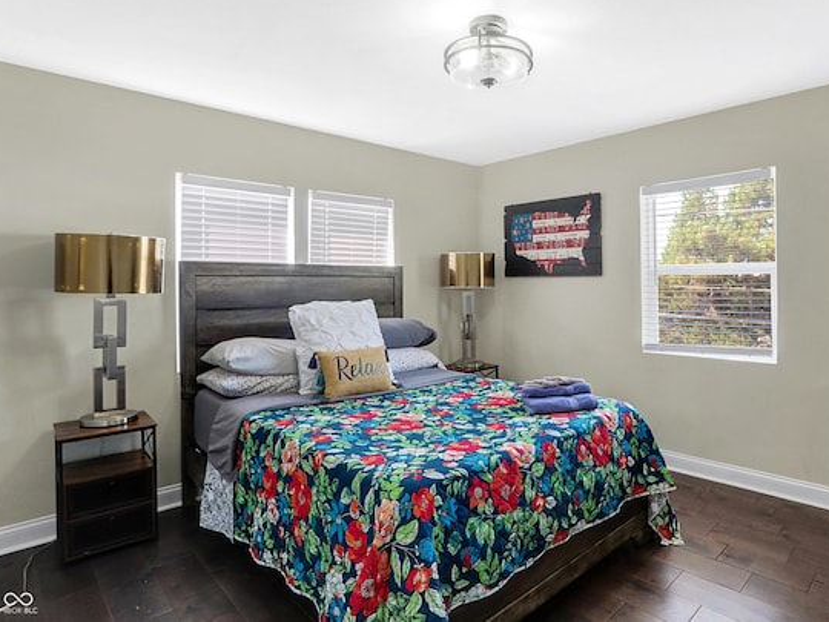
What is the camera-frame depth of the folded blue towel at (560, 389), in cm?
254.8
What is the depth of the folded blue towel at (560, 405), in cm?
243.8
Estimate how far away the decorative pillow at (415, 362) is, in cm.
344.5
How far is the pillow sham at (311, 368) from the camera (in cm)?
278.1
